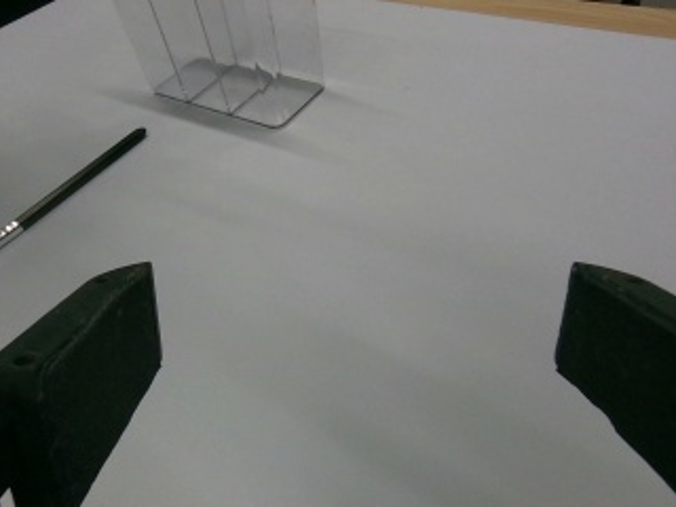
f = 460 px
From the lens, the organiser seen at (233, 64) is about 0.275 m away.
In this image, the depth of the spot at (161, 231) is roughly 0.248 m.
The image puts the spot at (339, 115) at a depth of 0.303 m.
From where the picture was taken, the spot at (269, 465) is about 0.165 m away.
A string stretched from the organiser seen at (233, 64) to the spot at (24, 279) would measure 0.170 m.
The estimated depth of the spot at (653, 381) from the camera is 0.076 m.
The distance separating the spot at (269, 465) and the spot at (653, 381) is roughly 0.129 m.
The camera's distance to the spot at (628, 252) comes out to 0.212 m.
